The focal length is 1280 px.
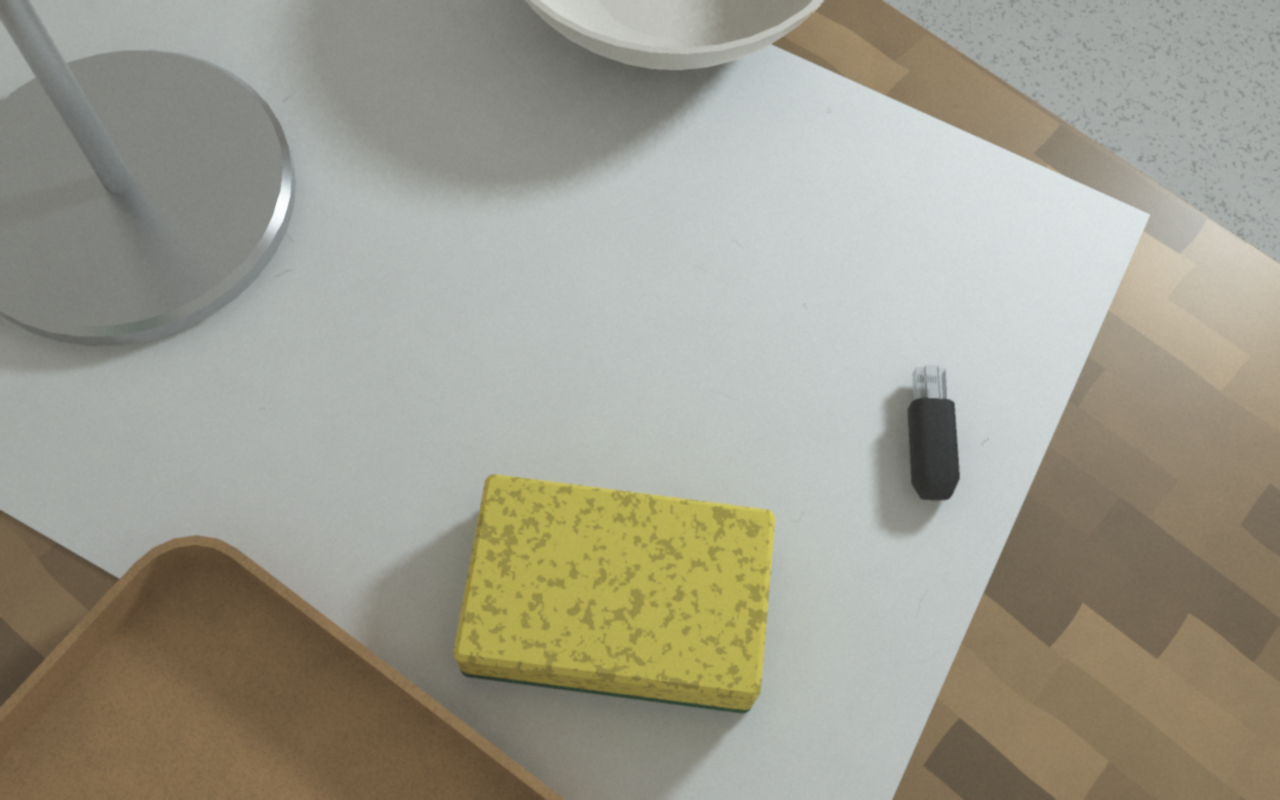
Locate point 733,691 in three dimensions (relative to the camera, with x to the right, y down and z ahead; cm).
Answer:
(3.1, 9.8, 43.1)

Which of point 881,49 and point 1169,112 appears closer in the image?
point 881,49

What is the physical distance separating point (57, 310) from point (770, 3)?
1.070 feet

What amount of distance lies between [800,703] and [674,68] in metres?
0.260

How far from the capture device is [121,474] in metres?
0.484

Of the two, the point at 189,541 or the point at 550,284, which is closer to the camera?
the point at 189,541

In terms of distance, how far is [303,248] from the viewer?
52.6 centimetres

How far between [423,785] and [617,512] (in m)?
0.114

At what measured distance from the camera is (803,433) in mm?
500

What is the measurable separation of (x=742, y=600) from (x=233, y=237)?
0.812 ft

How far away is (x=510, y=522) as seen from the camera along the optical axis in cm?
45.1

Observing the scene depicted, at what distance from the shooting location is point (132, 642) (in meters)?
0.455

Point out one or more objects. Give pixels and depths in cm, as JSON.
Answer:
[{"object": "sponge", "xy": [617, 594], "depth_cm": 44.2}]

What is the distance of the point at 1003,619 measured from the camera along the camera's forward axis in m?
0.474

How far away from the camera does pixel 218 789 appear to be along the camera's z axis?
43.6 cm

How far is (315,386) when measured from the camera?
0.501 metres

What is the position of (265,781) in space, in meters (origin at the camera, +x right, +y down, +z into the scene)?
(-0.128, 0.130, 0.438)

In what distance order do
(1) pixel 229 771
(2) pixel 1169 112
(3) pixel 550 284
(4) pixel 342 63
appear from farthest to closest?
(2) pixel 1169 112, (4) pixel 342 63, (3) pixel 550 284, (1) pixel 229 771
